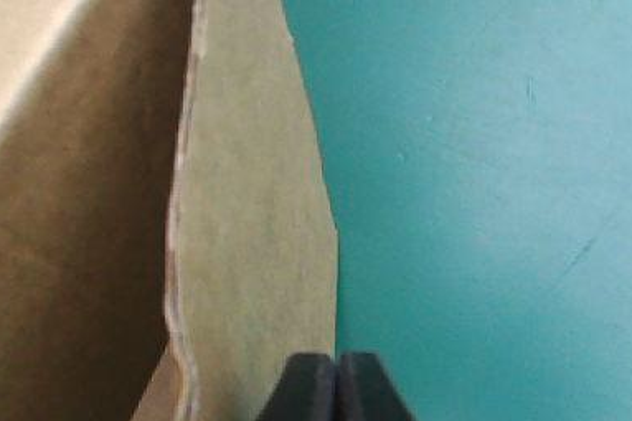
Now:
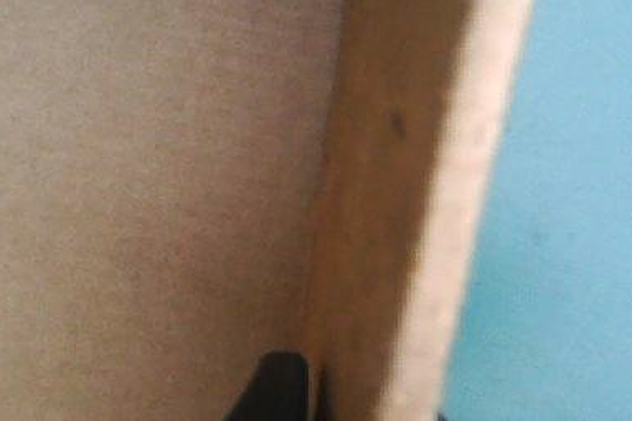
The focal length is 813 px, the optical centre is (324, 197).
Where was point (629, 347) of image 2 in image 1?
out of view
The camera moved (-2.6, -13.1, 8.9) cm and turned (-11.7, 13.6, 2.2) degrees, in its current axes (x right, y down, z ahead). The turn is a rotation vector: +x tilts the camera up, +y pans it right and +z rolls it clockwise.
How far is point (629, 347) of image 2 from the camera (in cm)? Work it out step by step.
Match in image 1: out of view, so can't triangulate
Depth ≈ 17.5 cm
